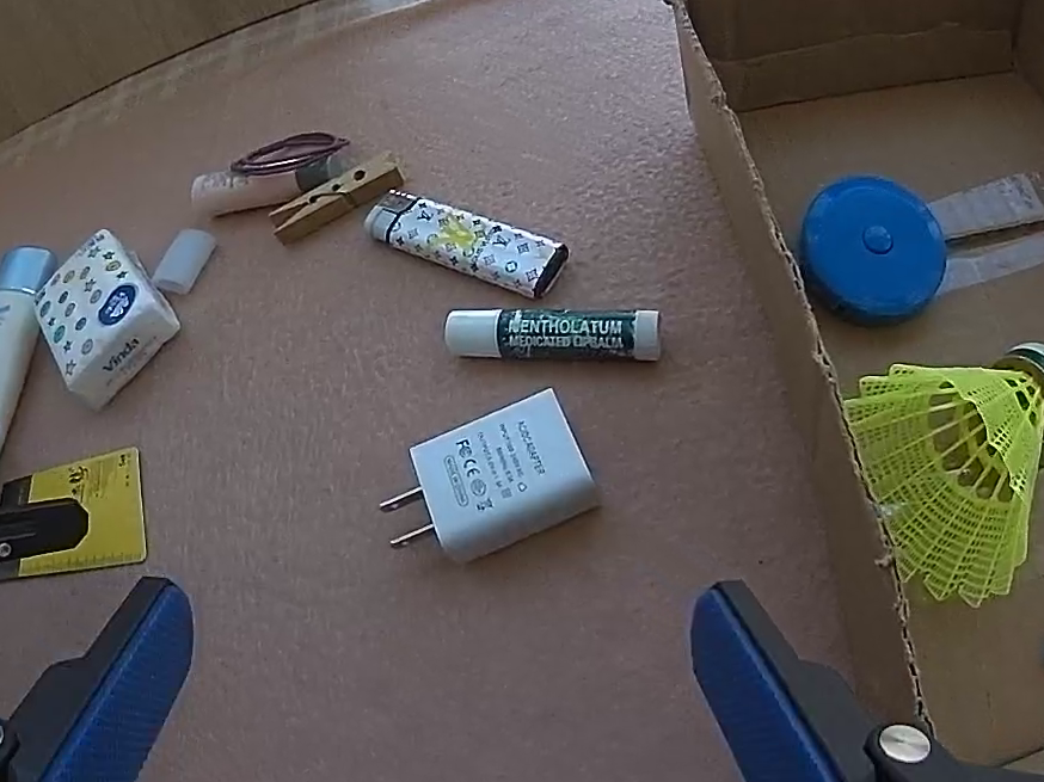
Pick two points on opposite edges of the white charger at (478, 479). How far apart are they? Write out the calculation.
Real size ~ 3.7 cm
Endpoints: (456, 428), (506, 544)
Apparent size = sqrt((506 - 456)**2 + (544 - 428)**2) = 126 px
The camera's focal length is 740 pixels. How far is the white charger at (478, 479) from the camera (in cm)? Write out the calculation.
Depth = focal length * real size / apparent size = 740 * 3.7 / 126 = 21.7 cm
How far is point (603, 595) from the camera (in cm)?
20.3
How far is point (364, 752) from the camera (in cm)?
20.3
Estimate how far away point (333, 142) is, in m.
0.31
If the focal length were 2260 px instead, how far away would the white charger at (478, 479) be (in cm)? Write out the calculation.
Depth = focal length * real size / apparent size = 2260 * 3.7 / 126 = 66.4 cm
